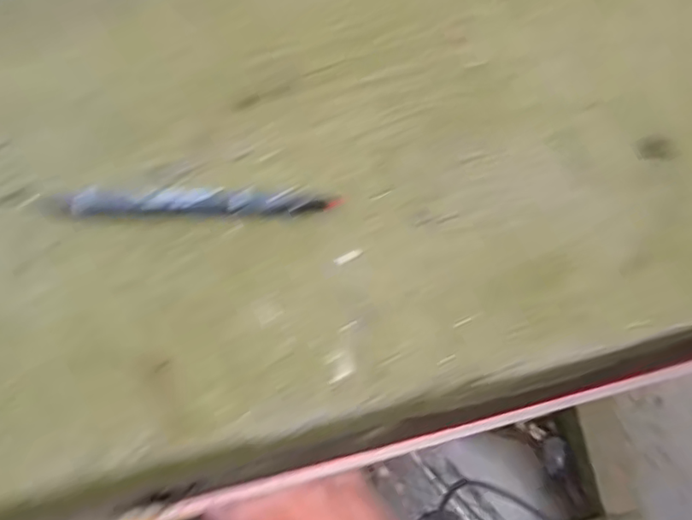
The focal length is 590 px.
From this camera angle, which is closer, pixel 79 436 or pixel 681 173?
pixel 79 436

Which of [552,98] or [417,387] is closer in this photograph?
[417,387]

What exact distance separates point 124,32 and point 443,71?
0.489 ft

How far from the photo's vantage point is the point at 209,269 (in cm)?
23.2

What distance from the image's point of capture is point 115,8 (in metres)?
0.280

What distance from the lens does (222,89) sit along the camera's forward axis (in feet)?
0.854

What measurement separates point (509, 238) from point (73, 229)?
0.570ft

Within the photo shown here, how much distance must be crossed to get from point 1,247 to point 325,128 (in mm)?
138

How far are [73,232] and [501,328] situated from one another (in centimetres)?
17.3

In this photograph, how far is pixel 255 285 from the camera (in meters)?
0.232

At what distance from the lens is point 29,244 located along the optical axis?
0.768 ft

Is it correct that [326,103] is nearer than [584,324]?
No

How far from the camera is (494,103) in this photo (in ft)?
0.840

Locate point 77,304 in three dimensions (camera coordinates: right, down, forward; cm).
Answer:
(-10.2, 1.7, 22.5)

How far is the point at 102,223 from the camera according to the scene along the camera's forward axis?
23.6cm

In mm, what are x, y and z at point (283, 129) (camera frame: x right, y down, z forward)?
(-26, -55, 250)

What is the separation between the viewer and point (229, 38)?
27.1cm

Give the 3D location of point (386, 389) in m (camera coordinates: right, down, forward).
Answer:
(0.015, 0.049, 0.222)

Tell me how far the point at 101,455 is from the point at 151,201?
97 mm

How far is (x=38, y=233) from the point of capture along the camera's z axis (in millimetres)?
236

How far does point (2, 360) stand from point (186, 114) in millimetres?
122
